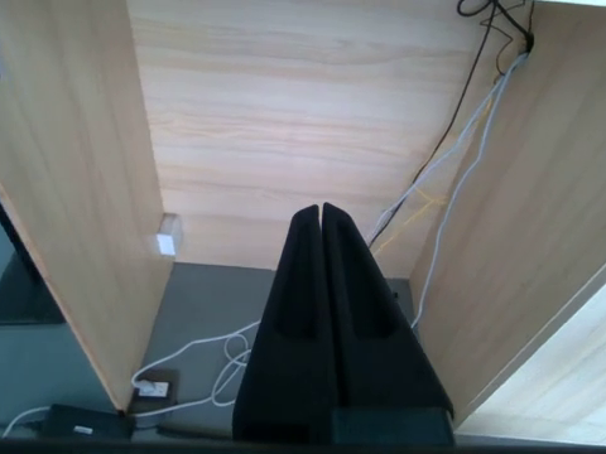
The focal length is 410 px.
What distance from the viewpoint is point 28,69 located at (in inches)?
20.61

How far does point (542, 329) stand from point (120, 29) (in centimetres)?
90.0

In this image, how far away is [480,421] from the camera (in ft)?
3.000

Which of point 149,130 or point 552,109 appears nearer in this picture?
point 552,109

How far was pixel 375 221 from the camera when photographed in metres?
1.161

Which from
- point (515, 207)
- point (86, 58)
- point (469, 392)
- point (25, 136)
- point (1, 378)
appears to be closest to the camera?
point (25, 136)

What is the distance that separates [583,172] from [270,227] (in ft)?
2.452

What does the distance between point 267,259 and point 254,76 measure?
1.873ft

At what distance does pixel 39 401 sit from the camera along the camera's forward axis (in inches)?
38.09

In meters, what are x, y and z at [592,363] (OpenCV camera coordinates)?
(0.493, 0.234, 0.729)

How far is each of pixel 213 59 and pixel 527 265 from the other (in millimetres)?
705

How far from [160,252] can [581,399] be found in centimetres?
100.3

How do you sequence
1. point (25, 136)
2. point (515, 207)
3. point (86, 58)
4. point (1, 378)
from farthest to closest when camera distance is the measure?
point (1, 378) > point (515, 207) > point (86, 58) > point (25, 136)

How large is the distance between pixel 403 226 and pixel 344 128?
1.160ft

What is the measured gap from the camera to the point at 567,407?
0.853 metres

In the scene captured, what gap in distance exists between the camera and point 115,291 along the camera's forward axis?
853 millimetres

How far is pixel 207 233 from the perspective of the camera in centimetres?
119.7

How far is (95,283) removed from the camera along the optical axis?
75.5 centimetres

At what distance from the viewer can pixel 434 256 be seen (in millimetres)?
1107

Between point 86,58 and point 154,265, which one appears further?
point 154,265

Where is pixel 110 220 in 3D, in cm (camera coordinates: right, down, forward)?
(-36.8, -1.2, 79.5)

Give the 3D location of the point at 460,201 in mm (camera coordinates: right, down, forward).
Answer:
(366, -58, 994)

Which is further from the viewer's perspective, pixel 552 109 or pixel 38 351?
pixel 38 351
